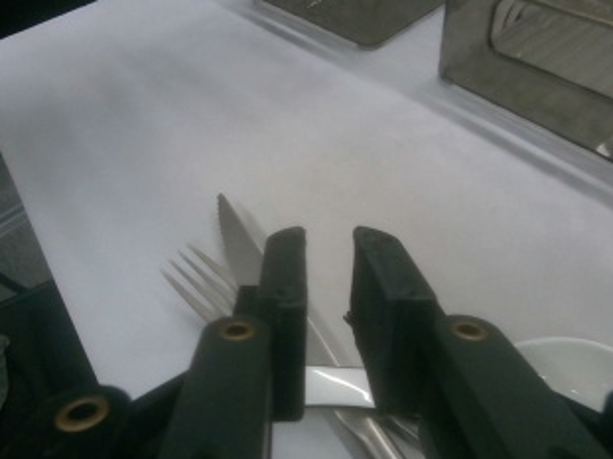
Between the spot at (75, 209) and the spot at (204, 20), the one more in the foreground is the spot at (75, 209).
For the spot at (178, 103) versus the spot at (174, 211), closer to the camera is the spot at (174, 211).
From the camera's viewpoint, the closer of the spot at (131, 99) and the spot at (347, 331) is the spot at (347, 331).
Along the camera's viewing axis, the spot at (604, 24) is 178 mm out.
The real-world distance between the spot at (347, 331) and the spot at (75, 209) is approximately 175 mm.
The straight-line distance between the spot at (204, 20) and the spot at (131, 99) is 109 mm.
